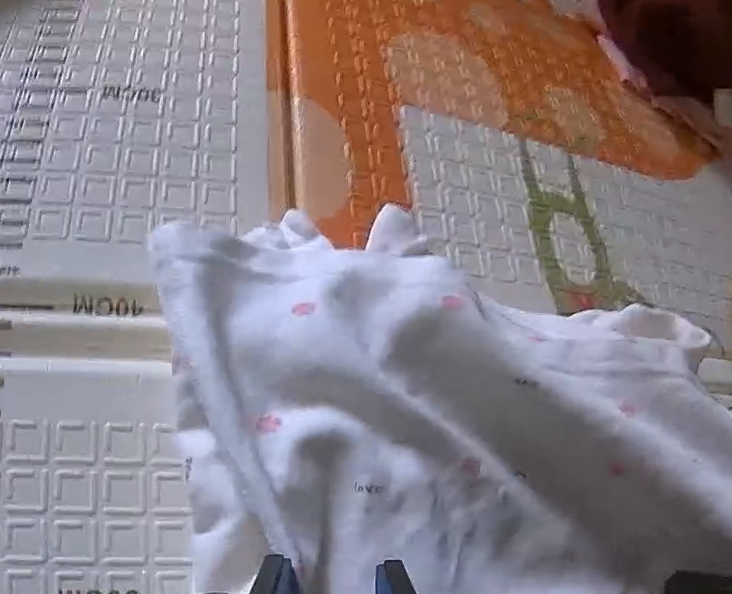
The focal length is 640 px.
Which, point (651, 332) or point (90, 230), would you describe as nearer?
point (90, 230)

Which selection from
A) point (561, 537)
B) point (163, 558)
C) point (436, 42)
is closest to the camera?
point (163, 558)

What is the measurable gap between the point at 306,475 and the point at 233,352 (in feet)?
0.151

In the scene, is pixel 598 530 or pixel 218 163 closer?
pixel 598 530

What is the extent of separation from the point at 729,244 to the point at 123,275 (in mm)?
402

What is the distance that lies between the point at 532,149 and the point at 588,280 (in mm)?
87

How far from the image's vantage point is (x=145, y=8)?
0.312 metres

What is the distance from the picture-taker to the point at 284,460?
18.2cm

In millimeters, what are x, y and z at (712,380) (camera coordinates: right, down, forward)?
(206, 41, 339)

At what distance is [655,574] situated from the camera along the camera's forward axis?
0.731 feet

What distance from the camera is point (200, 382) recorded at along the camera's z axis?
0.188 m

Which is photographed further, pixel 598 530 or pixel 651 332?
pixel 651 332

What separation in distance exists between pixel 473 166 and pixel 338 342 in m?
0.172

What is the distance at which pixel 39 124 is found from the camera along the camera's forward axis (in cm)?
25.6

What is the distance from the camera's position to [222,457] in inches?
7.07

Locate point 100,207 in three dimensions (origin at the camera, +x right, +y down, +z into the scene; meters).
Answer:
(-0.107, -0.040, 0.246)

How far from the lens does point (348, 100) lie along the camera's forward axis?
32.6 cm

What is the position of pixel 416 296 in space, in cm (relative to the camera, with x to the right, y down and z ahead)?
(1.7, 0.0, 21.6)

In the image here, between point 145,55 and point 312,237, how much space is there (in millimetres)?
143

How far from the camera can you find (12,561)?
0.173 meters

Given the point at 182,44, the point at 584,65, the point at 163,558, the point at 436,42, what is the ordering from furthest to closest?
the point at 584,65
the point at 436,42
the point at 182,44
the point at 163,558

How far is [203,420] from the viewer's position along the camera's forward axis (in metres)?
0.189

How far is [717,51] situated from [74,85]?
17.52 inches
